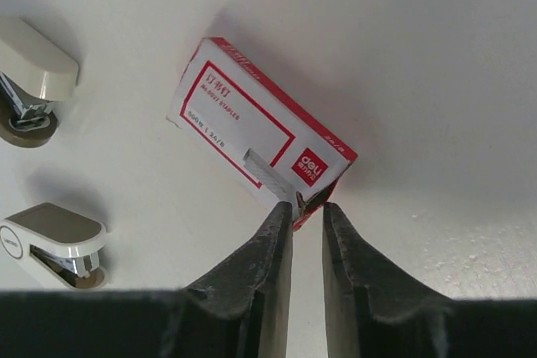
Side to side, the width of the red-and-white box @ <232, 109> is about 3.5 centimetres.
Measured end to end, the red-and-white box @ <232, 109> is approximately 6.9 centimetres.
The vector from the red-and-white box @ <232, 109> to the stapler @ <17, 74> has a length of 11.6 centimetres.
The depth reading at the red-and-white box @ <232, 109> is 15.3 centimetres.
